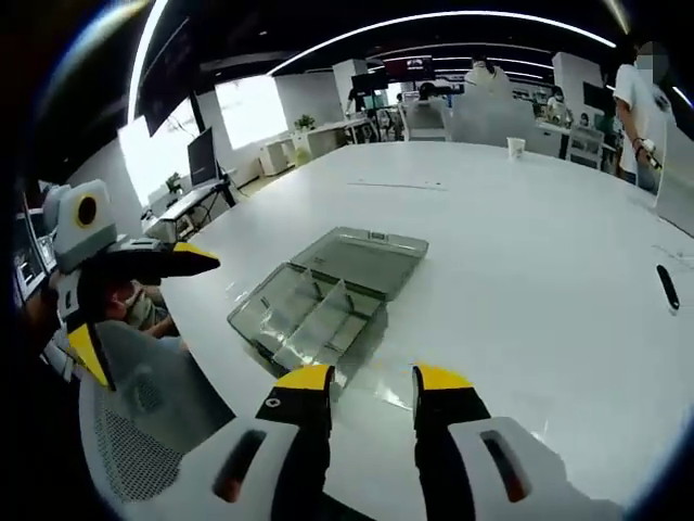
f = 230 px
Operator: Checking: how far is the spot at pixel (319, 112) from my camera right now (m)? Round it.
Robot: 5.04
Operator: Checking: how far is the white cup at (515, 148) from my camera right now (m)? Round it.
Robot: 0.61
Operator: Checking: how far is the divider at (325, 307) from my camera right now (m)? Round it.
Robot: 0.23
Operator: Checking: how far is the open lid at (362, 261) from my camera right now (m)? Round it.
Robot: 0.32
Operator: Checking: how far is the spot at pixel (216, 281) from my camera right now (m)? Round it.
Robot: 0.40
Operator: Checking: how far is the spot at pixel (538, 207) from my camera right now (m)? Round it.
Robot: 0.38
